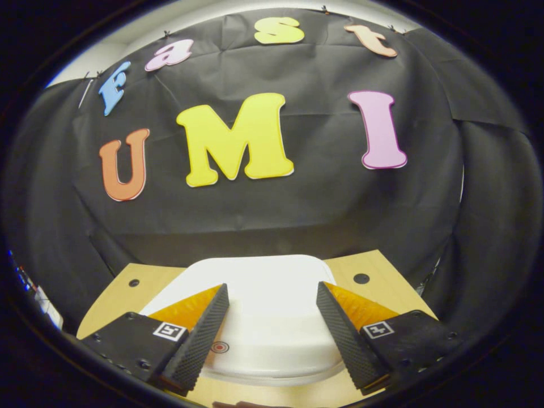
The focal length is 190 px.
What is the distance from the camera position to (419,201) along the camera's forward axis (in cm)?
50.5

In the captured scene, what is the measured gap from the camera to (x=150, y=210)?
56.0 cm

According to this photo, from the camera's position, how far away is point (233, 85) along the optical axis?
441 millimetres

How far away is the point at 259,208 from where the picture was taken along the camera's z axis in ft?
1.839

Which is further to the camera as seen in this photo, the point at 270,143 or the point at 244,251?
the point at 244,251

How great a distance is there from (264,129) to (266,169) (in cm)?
13.7

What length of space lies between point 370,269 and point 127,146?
104.3 cm

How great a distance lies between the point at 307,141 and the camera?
48.8 cm

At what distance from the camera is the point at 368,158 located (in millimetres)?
468

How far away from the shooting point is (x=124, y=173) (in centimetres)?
51.9

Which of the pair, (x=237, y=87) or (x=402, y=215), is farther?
(x=402, y=215)

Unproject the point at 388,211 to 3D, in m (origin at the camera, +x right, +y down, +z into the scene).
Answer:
(0.407, 0.024, 0.535)

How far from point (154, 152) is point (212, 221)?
352 mm

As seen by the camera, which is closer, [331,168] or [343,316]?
[343,316]

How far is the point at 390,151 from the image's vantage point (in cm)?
44.1

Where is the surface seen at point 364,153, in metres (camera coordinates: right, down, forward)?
(0.272, -0.173, 0.467)

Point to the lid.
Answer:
(265, 306)

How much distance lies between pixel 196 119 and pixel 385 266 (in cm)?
85.4
